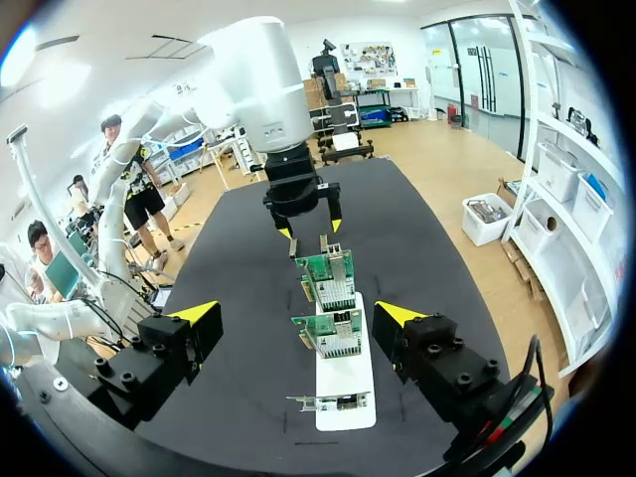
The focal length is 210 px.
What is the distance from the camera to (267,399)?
0.233 metres

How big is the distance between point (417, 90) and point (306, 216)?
3.852m

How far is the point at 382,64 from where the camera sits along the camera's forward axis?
2.499 metres

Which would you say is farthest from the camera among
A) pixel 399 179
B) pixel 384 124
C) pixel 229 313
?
pixel 384 124

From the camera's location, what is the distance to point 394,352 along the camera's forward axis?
3.02 inches

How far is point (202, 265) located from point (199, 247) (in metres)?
0.088

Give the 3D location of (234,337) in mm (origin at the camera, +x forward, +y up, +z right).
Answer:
(330, -192, -128)

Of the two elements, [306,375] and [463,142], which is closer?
[306,375]

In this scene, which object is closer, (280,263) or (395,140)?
(280,263)

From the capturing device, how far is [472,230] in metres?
1.109

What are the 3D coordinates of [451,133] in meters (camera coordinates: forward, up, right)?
(2.485, 1.579, 2.365)

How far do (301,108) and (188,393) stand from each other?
1.612ft

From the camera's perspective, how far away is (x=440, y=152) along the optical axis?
207.8cm

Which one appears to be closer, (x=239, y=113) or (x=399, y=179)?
(x=239, y=113)

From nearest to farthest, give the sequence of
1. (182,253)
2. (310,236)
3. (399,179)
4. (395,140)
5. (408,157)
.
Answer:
(310,236) < (399,179) < (182,253) < (408,157) < (395,140)

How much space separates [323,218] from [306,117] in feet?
1.002

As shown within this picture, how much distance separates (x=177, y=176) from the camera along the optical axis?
3.660 meters

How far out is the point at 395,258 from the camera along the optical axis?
379mm

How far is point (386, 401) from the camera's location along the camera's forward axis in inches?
7.67

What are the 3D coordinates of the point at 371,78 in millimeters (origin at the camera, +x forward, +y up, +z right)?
(2704, 2593, 1121)

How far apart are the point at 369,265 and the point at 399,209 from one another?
0.193 metres

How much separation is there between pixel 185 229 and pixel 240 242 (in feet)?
7.176

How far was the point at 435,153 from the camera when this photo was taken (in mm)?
2084
